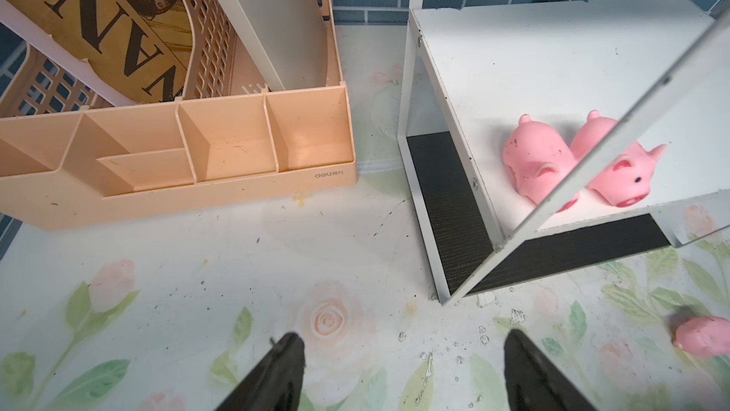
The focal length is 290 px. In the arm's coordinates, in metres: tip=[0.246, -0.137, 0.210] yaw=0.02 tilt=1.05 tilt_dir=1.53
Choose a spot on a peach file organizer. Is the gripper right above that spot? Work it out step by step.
Peach file organizer: at (179, 162)
Where the gripper would land: (379, 360)
Error right in the picture ≈ -0.211 m
Error up in the picture ≈ 0.157 m
Picture right, in the arm's axes = (cos(yaw), sin(yaw)) = (cos(0.02), sin(0.02)) = (1.000, 0.020)
Picture up, in the arm's axes = (-sin(yaw), cos(yaw)) = (-0.020, 1.000)
Move = error right * picture right + error up * picture up = -0.211 * (1.000, 0.020) + 0.157 * (-0.020, 1.000) = (-0.214, 0.153) m
New position = tip + move = (0.246, -0.137) + (-0.214, 0.153) = (0.032, 0.016) m
Length of the move = sqrt((-0.214)^2 + 0.153^2) = 0.263 m
Lined up (within 0.02 m)? 0.263 >= 0.02, so no
